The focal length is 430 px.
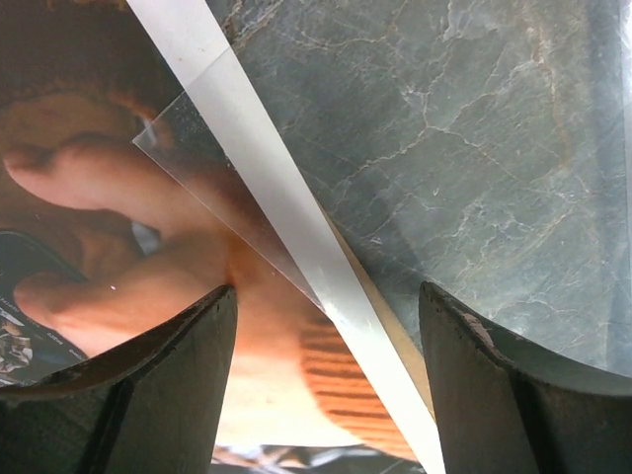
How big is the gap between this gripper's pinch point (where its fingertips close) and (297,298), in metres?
0.011

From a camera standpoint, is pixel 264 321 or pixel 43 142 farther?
pixel 264 321

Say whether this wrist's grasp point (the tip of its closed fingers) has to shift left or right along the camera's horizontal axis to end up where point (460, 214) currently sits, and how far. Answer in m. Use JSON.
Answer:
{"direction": "right", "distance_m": 0.043}

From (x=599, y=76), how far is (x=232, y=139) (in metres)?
0.100

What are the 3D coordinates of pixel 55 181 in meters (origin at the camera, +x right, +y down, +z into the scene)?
(-0.077, -0.017, 0.129)

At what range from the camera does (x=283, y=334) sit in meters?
0.162

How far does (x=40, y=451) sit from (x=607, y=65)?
0.464 ft

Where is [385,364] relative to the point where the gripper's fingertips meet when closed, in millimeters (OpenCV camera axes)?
(24, 32, 20)

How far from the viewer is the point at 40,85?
0.113 meters

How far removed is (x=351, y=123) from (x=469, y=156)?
3.6 cm

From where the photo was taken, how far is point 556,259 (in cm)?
14.3

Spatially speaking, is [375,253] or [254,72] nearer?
[254,72]

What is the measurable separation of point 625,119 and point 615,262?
5.2 centimetres

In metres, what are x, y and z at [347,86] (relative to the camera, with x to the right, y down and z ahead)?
(0.008, -0.040, 0.113)

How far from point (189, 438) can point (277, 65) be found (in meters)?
0.094

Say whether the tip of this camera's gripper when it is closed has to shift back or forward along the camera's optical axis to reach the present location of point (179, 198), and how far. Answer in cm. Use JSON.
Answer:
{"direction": "back", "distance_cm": 1.8}

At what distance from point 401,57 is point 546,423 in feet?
0.291

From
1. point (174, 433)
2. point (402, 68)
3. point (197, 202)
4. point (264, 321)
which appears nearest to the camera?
point (174, 433)

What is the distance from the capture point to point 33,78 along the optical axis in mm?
112

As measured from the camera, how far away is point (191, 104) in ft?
0.380

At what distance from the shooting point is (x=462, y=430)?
0.097 metres

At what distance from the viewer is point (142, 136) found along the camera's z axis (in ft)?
0.392

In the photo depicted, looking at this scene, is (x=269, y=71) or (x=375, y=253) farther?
(x=375, y=253)

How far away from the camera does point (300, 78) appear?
11.3 centimetres

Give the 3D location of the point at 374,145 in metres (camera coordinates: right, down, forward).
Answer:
(0.017, -0.026, 0.123)

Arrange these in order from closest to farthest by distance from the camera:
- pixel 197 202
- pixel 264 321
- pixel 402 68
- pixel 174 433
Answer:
pixel 174 433 → pixel 402 68 → pixel 197 202 → pixel 264 321

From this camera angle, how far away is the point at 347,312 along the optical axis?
15.6cm
